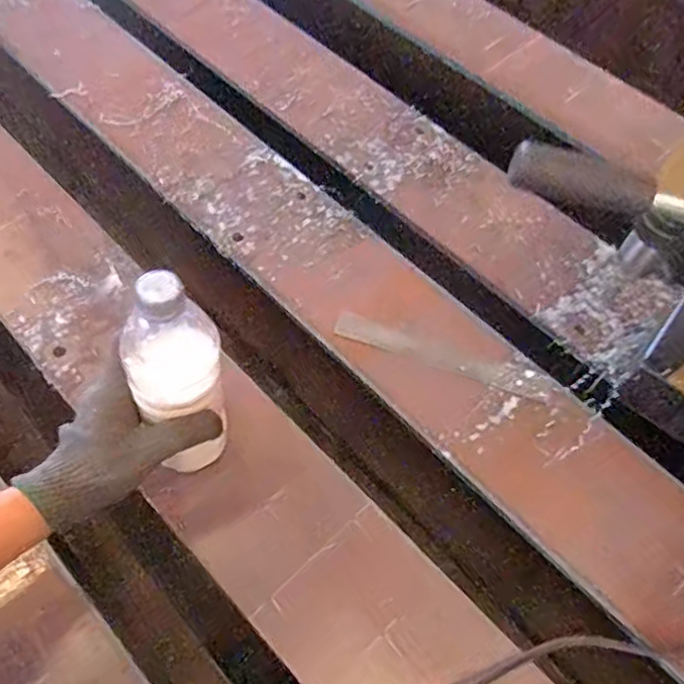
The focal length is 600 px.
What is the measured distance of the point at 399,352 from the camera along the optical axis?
25.89 inches

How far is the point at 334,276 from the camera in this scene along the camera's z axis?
2.260ft

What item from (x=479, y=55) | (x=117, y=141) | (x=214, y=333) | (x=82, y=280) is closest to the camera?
(x=214, y=333)

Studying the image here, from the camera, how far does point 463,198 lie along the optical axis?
0.760 metres

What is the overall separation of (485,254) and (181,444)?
1.432 ft

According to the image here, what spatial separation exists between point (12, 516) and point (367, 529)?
0.294m

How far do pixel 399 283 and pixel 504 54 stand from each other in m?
0.494

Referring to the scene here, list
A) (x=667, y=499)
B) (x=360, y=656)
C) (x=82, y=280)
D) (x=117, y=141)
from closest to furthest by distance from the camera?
(x=360, y=656) → (x=667, y=499) → (x=82, y=280) → (x=117, y=141)

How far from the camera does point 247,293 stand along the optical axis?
681 millimetres

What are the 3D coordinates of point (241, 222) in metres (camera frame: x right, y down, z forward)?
(-0.120, -0.142, 0.721)

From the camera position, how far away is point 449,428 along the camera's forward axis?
611 millimetres

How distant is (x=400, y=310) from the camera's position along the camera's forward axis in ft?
2.209

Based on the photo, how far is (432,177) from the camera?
0.783 m

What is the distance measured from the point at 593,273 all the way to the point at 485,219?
13.9cm

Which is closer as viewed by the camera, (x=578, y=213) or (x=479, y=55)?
(x=578, y=213)

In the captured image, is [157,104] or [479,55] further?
[479,55]

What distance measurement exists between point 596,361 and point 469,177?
282mm

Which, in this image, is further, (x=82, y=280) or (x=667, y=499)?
(x=82, y=280)

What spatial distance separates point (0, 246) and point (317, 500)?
47.4 centimetres

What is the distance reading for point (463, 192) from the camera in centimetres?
76.7

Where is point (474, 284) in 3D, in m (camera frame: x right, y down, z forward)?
(0.153, -0.067, 0.712)

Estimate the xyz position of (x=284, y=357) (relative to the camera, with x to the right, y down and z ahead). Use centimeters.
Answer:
(-6.4, 1.7, 66.3)

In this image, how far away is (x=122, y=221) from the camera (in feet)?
2.389
